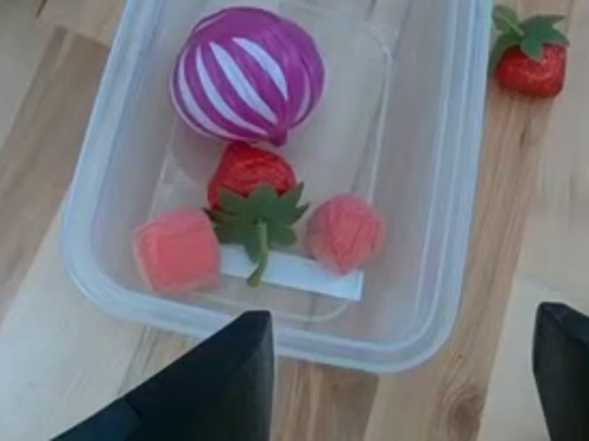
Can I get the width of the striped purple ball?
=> about 4.7 centimeters
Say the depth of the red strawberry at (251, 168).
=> about 23.8 centimeters
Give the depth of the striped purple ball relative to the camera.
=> about 22.5 centimeters
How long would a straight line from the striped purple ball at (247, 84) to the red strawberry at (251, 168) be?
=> about 2.9 centimeters
